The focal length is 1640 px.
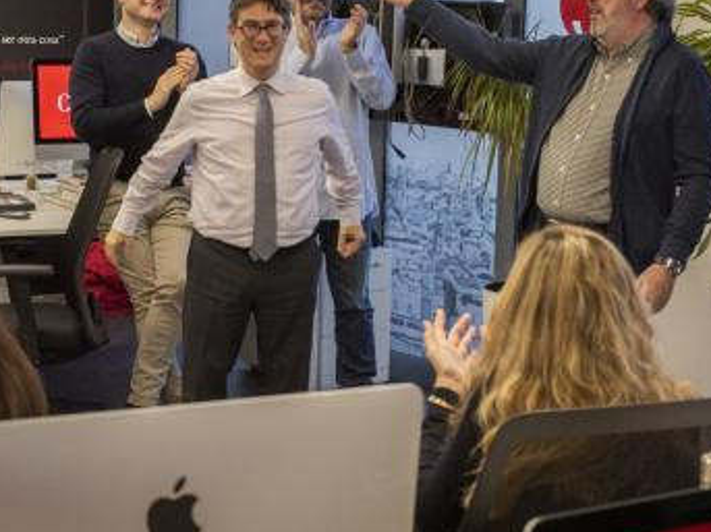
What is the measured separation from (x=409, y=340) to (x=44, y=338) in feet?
7.78

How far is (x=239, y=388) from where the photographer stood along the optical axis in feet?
21.5

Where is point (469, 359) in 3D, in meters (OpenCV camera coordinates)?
(0.18, 0.15, 2.66)

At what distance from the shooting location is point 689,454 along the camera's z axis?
2297 mm

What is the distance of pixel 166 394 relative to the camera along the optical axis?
19.9 feet

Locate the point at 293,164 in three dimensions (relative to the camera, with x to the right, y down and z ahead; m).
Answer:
(-0.18, -0.30, 4.89)

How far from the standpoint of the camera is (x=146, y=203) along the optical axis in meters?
5.08

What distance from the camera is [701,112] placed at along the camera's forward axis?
4.16 metres

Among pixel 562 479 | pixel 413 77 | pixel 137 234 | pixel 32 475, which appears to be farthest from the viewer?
pixel 413 77

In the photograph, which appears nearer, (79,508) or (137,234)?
(79,508)

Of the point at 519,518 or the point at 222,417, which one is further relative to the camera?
the point at 519,518

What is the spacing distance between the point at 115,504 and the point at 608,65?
3043 mm

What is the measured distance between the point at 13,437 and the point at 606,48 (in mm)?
3107

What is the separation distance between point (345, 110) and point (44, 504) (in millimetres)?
4549

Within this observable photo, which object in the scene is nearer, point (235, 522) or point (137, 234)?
point (235, 522)

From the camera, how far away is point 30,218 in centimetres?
584

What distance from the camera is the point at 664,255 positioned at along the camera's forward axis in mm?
4066

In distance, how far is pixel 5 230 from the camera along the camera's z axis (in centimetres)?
568

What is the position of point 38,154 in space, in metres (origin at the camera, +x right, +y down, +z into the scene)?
(-1.26, -0.45, 6.63)

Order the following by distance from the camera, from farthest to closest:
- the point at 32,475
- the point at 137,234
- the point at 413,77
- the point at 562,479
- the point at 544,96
1. the point at 413,77
2. the point at 137,234
3. the point at 544,96
4. the point at 562,479
5. the point at 32,475

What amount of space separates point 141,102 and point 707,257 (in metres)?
1.99

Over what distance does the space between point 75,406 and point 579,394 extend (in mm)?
4120

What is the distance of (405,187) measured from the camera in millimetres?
7145
